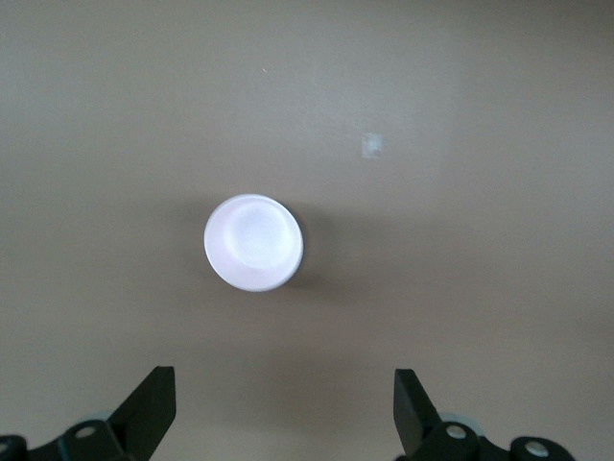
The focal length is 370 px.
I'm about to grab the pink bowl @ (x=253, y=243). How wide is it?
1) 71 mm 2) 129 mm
2
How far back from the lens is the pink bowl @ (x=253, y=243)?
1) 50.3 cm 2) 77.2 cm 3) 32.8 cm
1
